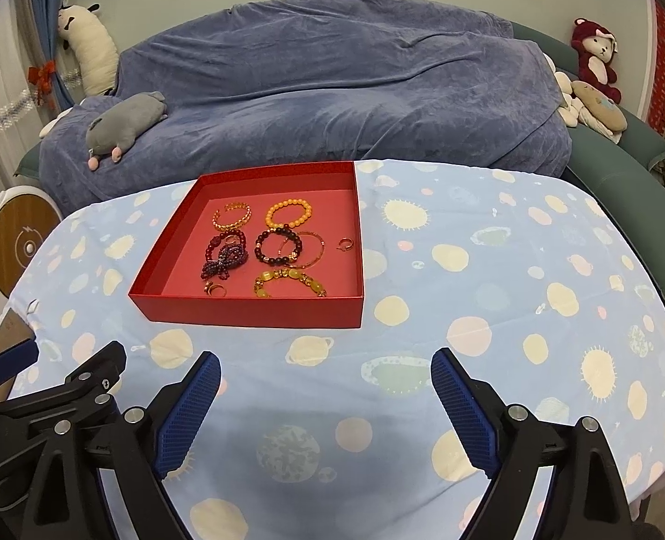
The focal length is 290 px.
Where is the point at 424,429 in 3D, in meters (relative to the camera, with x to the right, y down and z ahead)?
(0.074, 0.126, 0.197)

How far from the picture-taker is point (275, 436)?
0.200m

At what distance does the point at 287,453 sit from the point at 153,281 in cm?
23.8

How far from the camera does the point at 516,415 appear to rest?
0.215ft

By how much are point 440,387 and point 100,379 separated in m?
0.150

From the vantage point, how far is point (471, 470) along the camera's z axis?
0.548 ft

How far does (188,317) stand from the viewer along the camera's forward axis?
10.43 inches

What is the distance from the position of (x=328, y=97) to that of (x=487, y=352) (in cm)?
98.2

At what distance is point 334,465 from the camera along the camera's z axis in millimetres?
183

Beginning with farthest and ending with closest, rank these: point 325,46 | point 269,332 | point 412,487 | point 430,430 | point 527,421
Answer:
point 325,46 > point 269,332 > point 430,430 > point 412,487 > point 527,421

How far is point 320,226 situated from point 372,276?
0.103m

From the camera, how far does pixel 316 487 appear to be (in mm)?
171

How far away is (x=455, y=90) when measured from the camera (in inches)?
35.10

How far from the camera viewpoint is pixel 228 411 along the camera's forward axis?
0.214 meters

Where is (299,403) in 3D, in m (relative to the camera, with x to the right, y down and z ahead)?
(-0.027, 0.110, 0.219)

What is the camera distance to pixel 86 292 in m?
0.314

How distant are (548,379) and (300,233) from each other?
1.076 feet

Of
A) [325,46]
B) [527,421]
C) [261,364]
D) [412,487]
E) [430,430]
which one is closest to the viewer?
[527,421]

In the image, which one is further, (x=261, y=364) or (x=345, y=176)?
(x=345, y=176)

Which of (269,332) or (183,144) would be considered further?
(183,144)

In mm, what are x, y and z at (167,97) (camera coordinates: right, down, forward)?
(-802, -855, 1062)

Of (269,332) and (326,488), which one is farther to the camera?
(269,332)

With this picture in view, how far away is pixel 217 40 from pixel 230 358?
138.8cm
